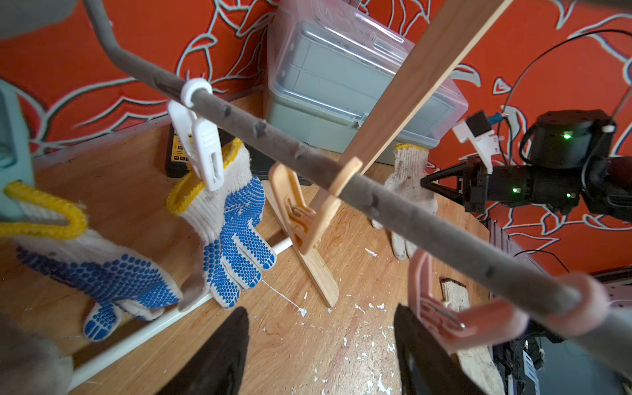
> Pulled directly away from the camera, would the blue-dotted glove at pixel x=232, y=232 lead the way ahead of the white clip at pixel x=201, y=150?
yes
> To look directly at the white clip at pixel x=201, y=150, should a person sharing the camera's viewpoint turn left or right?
left
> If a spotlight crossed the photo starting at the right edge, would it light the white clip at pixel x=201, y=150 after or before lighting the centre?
after
